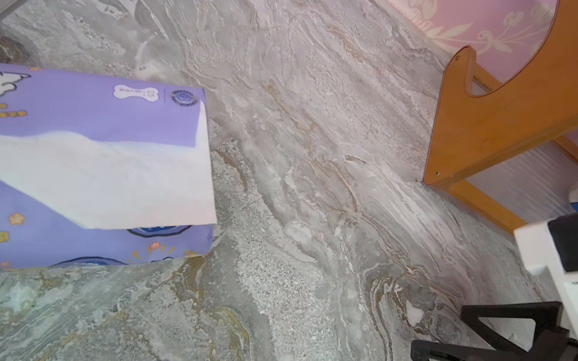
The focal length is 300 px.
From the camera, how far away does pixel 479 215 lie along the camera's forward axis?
32.9 cm

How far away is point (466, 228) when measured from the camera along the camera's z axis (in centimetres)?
31.5

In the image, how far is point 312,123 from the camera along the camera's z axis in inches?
11.51

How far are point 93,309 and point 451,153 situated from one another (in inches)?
12.48

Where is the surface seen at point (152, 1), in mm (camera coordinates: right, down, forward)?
(-114, -141, 279)

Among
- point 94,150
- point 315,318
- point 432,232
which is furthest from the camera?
point 432,232

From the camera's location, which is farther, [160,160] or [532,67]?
[532,67]

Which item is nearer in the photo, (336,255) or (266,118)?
(336,255)

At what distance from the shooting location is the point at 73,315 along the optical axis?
7.38 inches

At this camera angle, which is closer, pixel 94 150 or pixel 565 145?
pixel 94 150

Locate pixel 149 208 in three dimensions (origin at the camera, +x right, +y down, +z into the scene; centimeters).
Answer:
(-6.7, 1.4, 15.3)

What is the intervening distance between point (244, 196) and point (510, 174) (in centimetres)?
33.3

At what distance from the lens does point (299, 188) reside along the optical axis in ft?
0.867

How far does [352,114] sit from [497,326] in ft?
0.851

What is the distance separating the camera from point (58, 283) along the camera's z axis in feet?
0.627

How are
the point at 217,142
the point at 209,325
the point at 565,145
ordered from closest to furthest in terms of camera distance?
the point at 209,325
the point at 217,142
the point at 565,145

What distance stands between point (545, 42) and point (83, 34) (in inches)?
14.48

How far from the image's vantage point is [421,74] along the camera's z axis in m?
0.373

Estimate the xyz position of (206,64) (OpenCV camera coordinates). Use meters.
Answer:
(-0.070, -0.092, 0.275)

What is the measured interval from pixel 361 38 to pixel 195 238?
29.3 centimetres

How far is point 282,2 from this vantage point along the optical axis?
1.081ft

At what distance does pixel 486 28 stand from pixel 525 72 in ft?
0.607

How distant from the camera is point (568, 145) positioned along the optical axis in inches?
15.96
